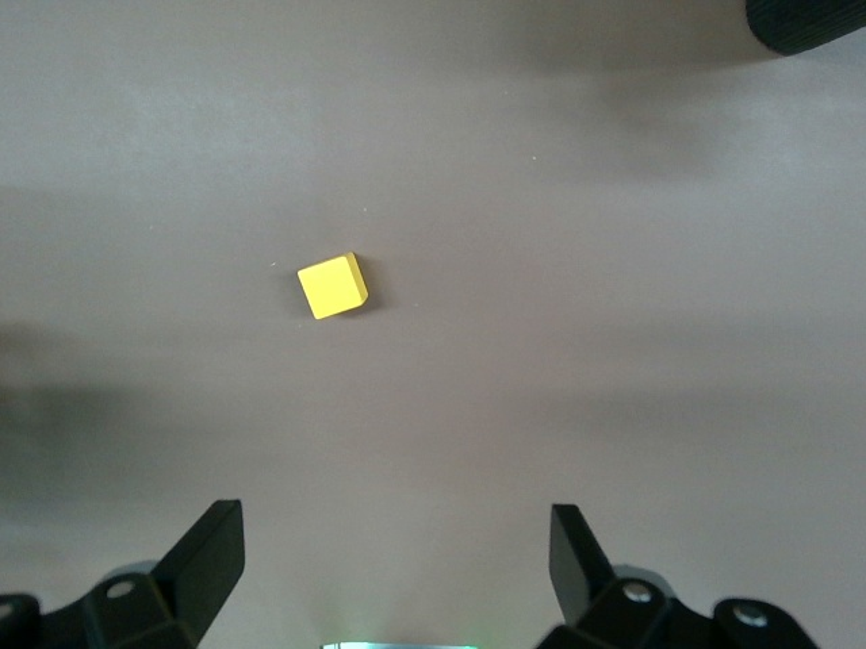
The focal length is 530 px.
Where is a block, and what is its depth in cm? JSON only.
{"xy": [334, 290], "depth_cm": 49.5}
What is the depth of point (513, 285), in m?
0.541
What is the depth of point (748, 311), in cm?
54.0
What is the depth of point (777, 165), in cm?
50.5
